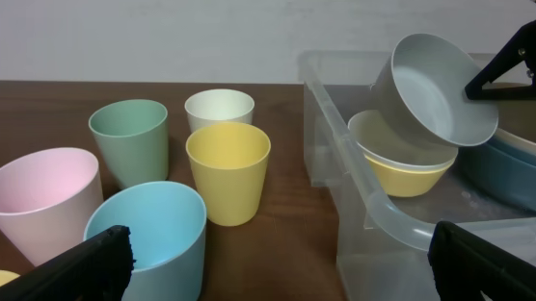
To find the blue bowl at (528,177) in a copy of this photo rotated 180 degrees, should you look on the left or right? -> Left
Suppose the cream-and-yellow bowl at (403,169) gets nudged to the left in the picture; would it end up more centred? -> Yes
